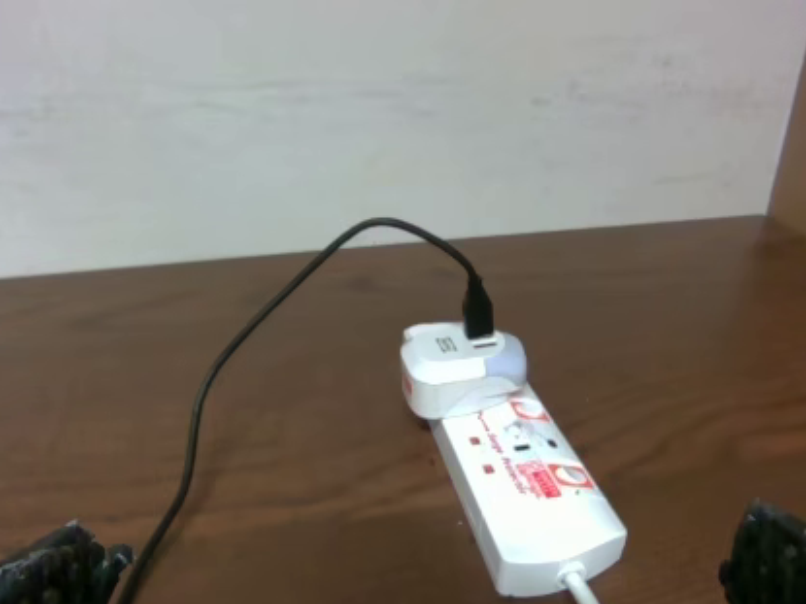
Exceeds 15 centimeters in width: the white adapter at pixel 465,371?
No
What's the range from the camera to the white adapter at pixel 465,371?
Close to 34.3 centimeters.
